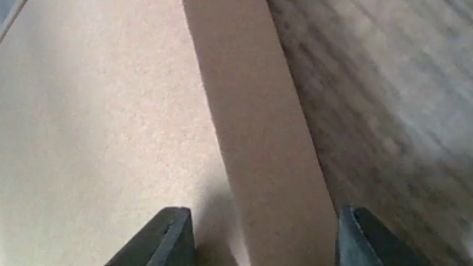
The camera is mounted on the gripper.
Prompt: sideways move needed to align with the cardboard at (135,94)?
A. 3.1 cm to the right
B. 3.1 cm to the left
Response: B

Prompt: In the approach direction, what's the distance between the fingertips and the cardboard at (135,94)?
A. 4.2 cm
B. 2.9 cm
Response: B

